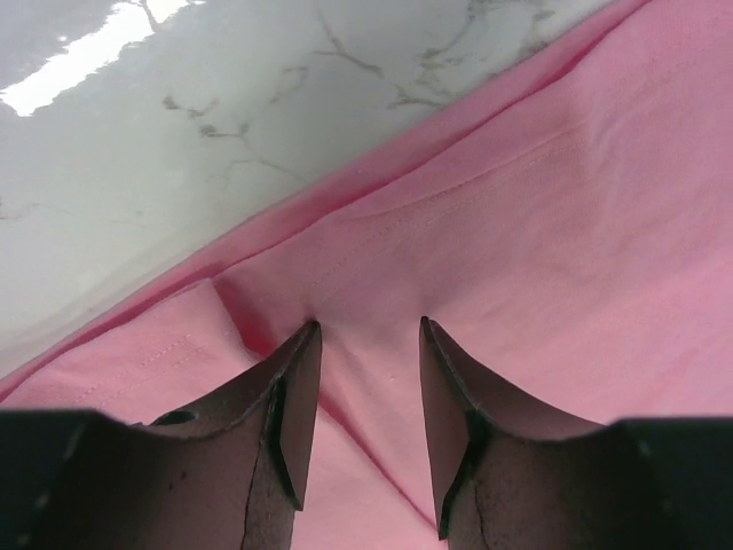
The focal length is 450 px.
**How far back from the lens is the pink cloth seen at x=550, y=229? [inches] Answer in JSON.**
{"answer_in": 5.7}

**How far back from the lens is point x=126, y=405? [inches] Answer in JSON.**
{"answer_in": 5.9}

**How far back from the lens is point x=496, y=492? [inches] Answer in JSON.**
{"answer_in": 2.3}

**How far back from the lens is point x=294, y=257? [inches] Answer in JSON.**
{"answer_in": 5.3}

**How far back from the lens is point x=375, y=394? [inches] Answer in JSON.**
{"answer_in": 6.8}

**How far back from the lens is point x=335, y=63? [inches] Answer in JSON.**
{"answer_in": 4.2}

